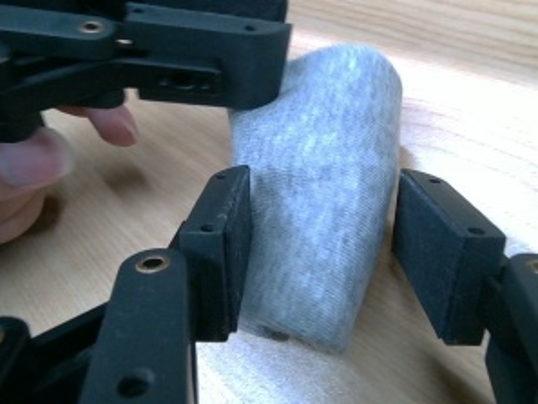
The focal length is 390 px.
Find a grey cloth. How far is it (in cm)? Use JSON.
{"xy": [316, 140], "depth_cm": 8.9}
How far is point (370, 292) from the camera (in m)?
0.109
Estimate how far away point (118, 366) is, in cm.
4.6
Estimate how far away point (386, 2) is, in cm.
16.4
